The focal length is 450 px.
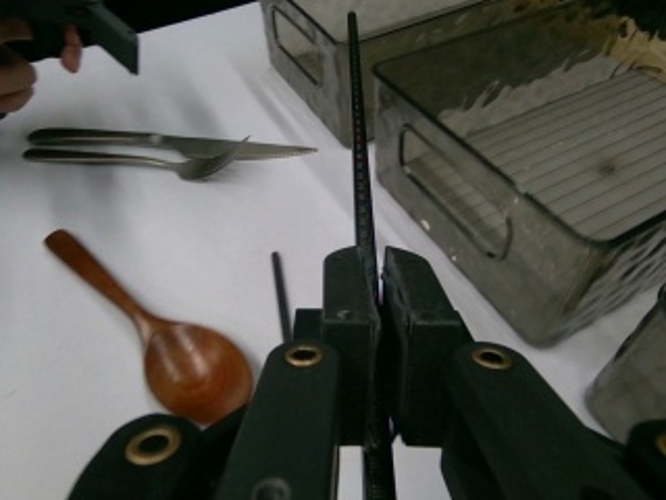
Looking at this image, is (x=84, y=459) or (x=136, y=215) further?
(x=136, y=215)

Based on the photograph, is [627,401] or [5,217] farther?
[5,217]

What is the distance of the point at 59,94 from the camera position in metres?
0.403

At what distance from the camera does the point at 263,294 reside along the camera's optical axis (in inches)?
9.67

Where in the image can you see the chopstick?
[359, 157]

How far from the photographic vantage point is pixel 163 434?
2.14 inches

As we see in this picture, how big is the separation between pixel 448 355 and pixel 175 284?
8.44 inches

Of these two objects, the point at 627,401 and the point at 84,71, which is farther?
the point at 84,71

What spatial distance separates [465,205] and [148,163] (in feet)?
0.733

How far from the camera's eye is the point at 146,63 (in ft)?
1.410

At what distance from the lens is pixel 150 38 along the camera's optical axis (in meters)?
0.464

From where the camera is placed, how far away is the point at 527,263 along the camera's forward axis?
0.187 metres

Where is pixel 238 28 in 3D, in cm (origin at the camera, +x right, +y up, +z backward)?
(-9.8, 22.9, -46.3)

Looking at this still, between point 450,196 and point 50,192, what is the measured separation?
27.4 centimetres

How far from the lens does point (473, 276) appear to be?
0.233 meters

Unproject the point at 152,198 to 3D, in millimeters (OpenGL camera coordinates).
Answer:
(-122, 35, -305)

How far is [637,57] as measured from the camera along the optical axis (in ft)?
1.150

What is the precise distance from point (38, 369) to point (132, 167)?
0.519ft
